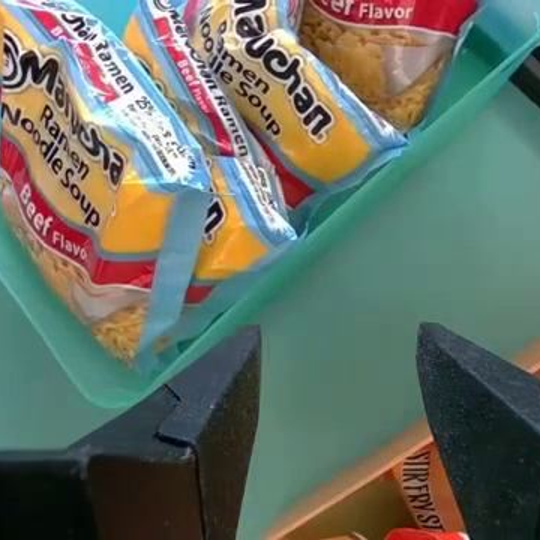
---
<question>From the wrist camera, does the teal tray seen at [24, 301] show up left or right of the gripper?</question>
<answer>Left, no doubt.</answer>
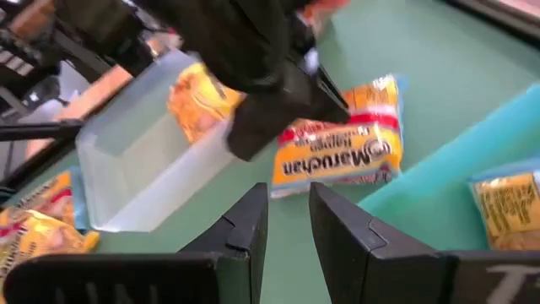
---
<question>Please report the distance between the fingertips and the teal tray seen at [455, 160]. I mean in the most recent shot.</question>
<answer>17cm away.</answer>
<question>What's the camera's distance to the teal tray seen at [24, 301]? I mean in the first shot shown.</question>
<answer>About 20cm from the camera.</answer>
